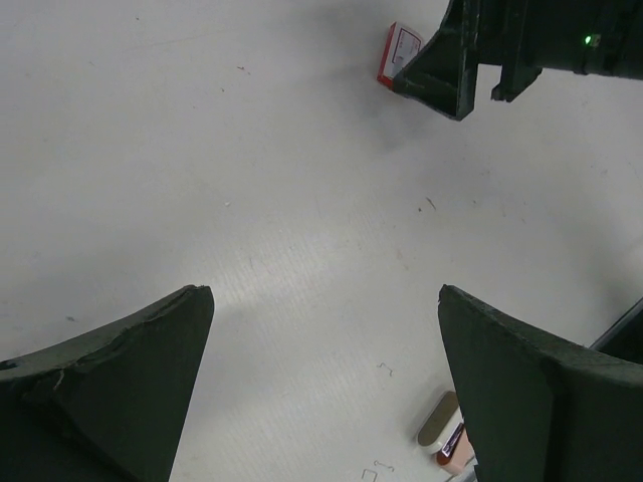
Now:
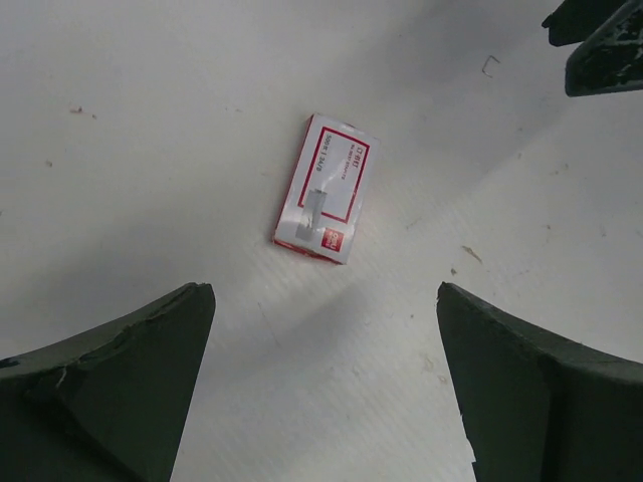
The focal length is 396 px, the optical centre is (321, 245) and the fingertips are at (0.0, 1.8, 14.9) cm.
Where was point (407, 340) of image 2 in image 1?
[390, 239]
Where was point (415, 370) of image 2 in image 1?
[391, 257]
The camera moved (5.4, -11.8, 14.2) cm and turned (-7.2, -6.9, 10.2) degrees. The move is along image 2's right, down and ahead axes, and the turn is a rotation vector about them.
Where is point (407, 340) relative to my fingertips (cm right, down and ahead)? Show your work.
Match in image 1: (390, 239)
Lens distortion: small
With the camera's turn undone = (390, 239) rotated by (7.2, 6.9, -10.2) degrees = (435, 171)
Parallax in y = 171 - 340 = -169 px
Pixels from centre = 171 - 245 = -74 px
Depth = (focal length · move down - pixels from centre · move ahead) / parallax = (396 · (-11.8) - (-74) · 14.2) / (-169) = (-4672.8 - (-1050.8)) / (-169) = -3622 / (-169) = 21.4 cm
Right of the camera = (x - centre x) · depth / focal length = (407 - 321) · 21.4 / 396 = 4.6 cm
Down from the camera = (y - centre y) · depth / focal length = (340 - 245) · 21.4 / 396 = 5.1 cm
Offset = (right, down, depth) - fingertips = (4.6, 5.1, 21.4) - (0.0, 1.8, 14.9) = (4.6, 3.3, 6.5) cm
Would the fingertips close on that exact spot? no
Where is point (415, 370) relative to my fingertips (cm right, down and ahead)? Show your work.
Match in image 1: (391, 257)
Lens distortion: small
With the camera's turn undone = (391, 257) rotated by (7.2, 6.9, -10.2) degrees = (438, 190)
Parallax in y = 190 - 370 = -180 px
Pixels from centre = 190 - 245 = -55 px
Depth = (focal length · move down - pixels from centre · move ahead) / parallax = (396 · (-11.8) - (-55) · 14.2) / (-180) = (-4672.8 - (-781)) / (-180) = -3891.8 / (-180) = 21.6 cm
Right of the camera = (x - centre x) · depth / focal length = (415 - 321) · 21.6 / 396 = 5.1 cm
Down from the camera = (y - centre y) · depth / focal length = (370 - 245) · 21.6 / 396 = 6.8 cm
Offset = (right, down, depth) - fingertips = (5.1, 6.8, 21.6) - (0.0, 1.8, 14.9) = (5.1, 5.0, 6.7) cm
Would the fingertips close on that exact spot? no
